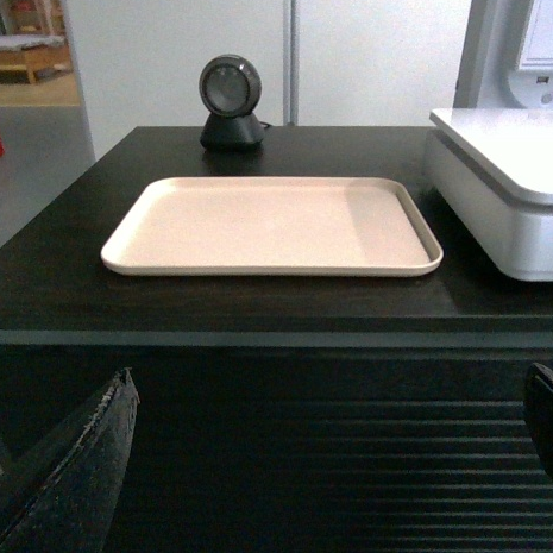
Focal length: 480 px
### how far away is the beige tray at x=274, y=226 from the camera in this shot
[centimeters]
49.7 cm.

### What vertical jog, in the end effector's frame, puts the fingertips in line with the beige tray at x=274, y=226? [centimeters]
Down 13.7 cm.

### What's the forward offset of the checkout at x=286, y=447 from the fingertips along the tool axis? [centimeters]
21.3 cm.

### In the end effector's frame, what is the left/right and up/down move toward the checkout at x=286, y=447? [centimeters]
Left 0.7 cm, down 27.5 cm.

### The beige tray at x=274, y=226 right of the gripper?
No.

